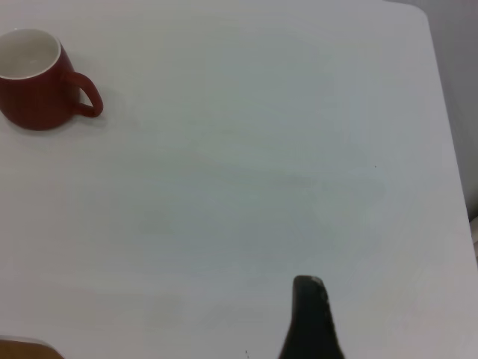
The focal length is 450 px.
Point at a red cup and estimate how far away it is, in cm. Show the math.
Pixel: (40, 85)
Opposite edges: (51, 35), (51, 128)
Size in pixels = 128 - 35 = 93 px
Actual size ≈ 10.6 cm
Depth = focal length * actual size / size in pixels = 450 * 10.6 / 93 = 51.3 cm
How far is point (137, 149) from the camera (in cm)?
55.2
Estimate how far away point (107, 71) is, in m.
0.610
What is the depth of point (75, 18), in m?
0.655
